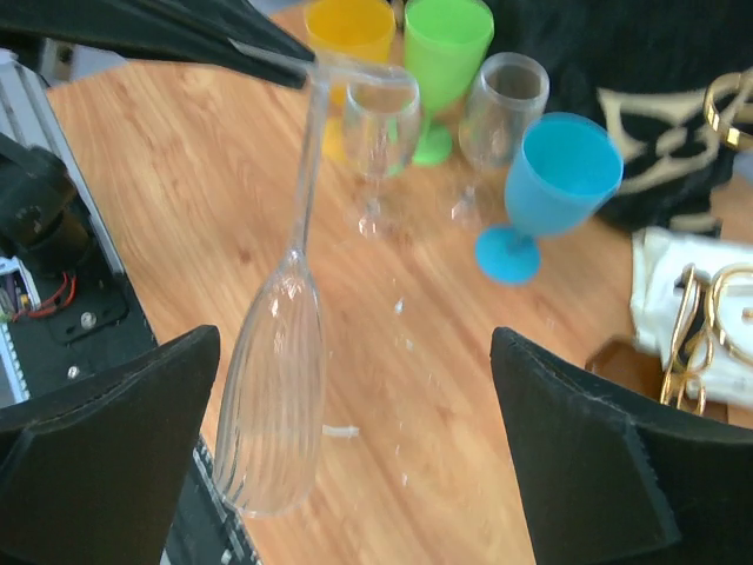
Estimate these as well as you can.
The green cup located at (448,32) is located 41.4 centimeters from the end effector's fingertips.
The blue cup located at (566,171) is located 34.1 centimeters from the end effector's fingertips.
